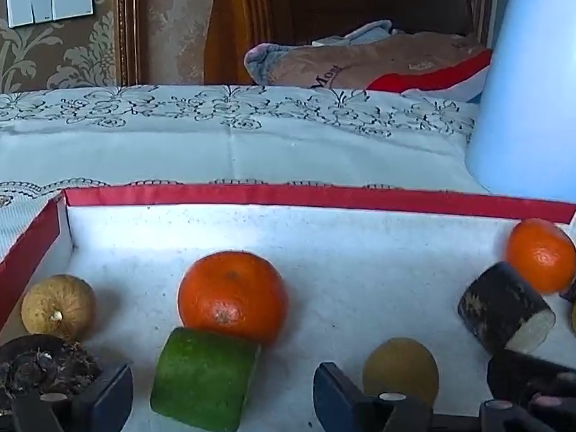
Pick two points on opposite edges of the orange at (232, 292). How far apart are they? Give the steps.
Physical size ≈ 4.2 cm
Opposite edges: (181, 281), (288, 306)
Apparent size = sqrt((288 - 181)^2 + (306 - 281)^2) = 110 px
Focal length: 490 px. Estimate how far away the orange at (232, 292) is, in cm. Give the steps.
Distance = focal length * physical size / apparent size = 490 * 4.2 / 110 = 18.7 cm
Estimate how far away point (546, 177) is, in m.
0.300
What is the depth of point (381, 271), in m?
0.239
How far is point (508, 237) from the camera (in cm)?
23.0
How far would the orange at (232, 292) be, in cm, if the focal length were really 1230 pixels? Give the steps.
Distance = focal length * physical size / apparent size = 1230 * 4.2 / 110 = 47.0 cm
